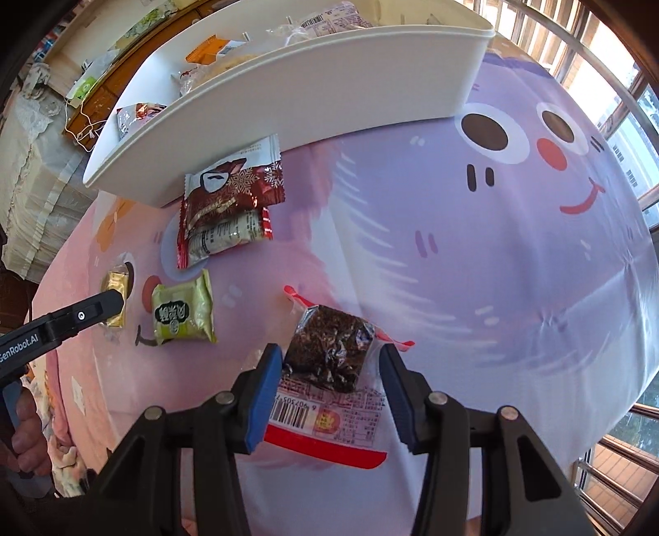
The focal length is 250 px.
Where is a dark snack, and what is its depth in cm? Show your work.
Position in the image: (330, 343)
Endpoints: (315, 385), (342, 312)
Size in the image = sqrt((342 - 315)**2 + (385 - 312)**2) = 78 px
Actual size ~ 4.0 cm
Distance from the camera = focal length * actual size / size in the image = 250 * 4.0 / 78 = 12.8 cm
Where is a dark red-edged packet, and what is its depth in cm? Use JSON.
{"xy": [243, 181], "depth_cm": 13.6}
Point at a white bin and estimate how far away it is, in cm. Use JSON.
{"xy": [303, 90], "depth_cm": 11.1}
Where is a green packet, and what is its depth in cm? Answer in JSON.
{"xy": [181, 308], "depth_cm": 14.8}
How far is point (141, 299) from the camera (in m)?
0.178
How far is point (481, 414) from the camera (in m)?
0.067
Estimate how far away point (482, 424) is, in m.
0.063
